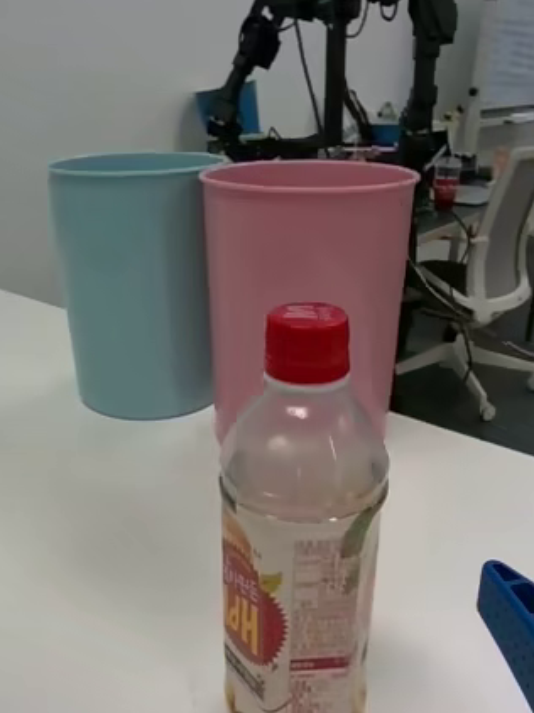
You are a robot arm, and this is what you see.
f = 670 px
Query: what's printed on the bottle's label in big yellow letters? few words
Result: Sideways letters, "HP" visible
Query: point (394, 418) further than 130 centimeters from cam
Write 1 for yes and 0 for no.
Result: 0
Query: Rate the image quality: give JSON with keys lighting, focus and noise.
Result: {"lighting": "indoor, fairly even", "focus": "slightly soft", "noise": "some graininess"}
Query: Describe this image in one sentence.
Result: A clear plastic bottle with a red cap stands on a white table in front of a light blue bin and a pink bin, with black robotic-looking equipment and an office chair behind.
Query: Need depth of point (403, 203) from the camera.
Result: 47.5 centimeters
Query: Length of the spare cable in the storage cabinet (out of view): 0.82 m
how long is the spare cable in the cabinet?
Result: 0.82 m
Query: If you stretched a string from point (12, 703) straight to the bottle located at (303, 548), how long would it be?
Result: 19.3 centimeters
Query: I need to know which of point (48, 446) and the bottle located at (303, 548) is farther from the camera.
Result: point (48, 446)
